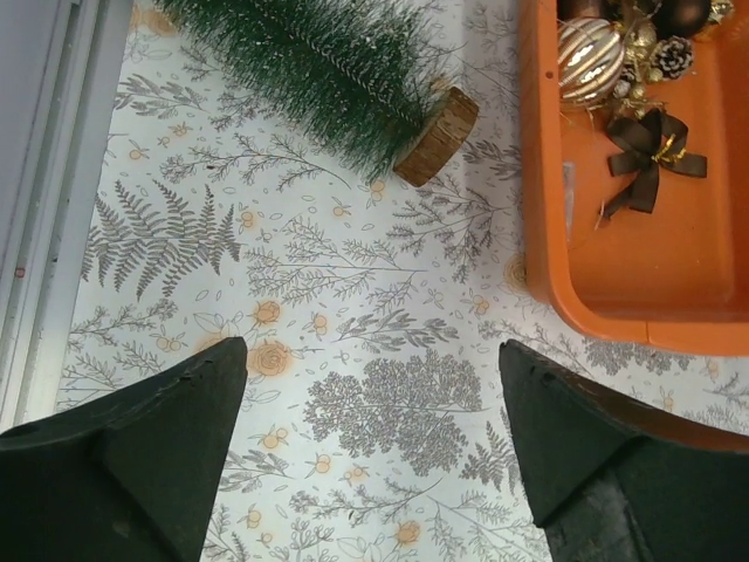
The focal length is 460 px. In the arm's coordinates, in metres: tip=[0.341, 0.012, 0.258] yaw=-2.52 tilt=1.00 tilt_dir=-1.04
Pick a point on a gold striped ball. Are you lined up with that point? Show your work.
Gold striped ball: pixel (591, 46)
Where the gripper would land if lowered vertically: (330, 344)
Error right in the picture ≈ 0.202 m
Error up in the picture ≈ 0.243 m
Picture right, in the arm's axes = (cos(yaw), sin(yaw)) = (cos(-2.52), sin(-2.52)) = (-0.813, -0.582)
Picture up, in the arm's axes = (-sin(yaw), cos(yaw)) = (0.582, -0.813)
Move = error right × picture right + error up × picture up = 0.202 × (-0.813, -0.582) + 0.243 × (0.582, -0.813) = (-0.023, -0.315) m
Target = tip + move = (0.341, 0.012) + (-0.023, -0.315) = (0.318, -0.303) m
Distance to move = √((-0.023)² + (-0.315)²) = 0.316 m
Lined up (within 0.02 m)? 0.316 ≥ 0.02, so no
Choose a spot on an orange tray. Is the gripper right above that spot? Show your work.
Orange tray: pixel (659, 280)
Where the gripper would land if lowered vertically: (330, 344)
Error right in the picture ≈ 0.313 m
Error up in the picture ≈ 0.064 m
Picture right, in the arm's axes = (cos(yaw), sin(yaw)) = (cos(-2.52), sin(-2.52)) = (-0.813, -0.582)
Picture up, in the arm's axes = (-sin(yaw), cos(yaw)) = (0.582, -0.813)
Move = error right × picture right + error up × picture up = 0.313 × (-0.813, -0.582) + 0.064 × (0.582, -0.813) = (-0.217, -0.234) m
Target = tip + move = (0.341, 0.012) + (-0.217, -0.234) = (0.124, -0.222) m
Distance to move = √((-0.217)² + (-0.234)²) = 0.319 m
Lined up (within 0.02 m)? 0.319 ≥ 0.02, so no
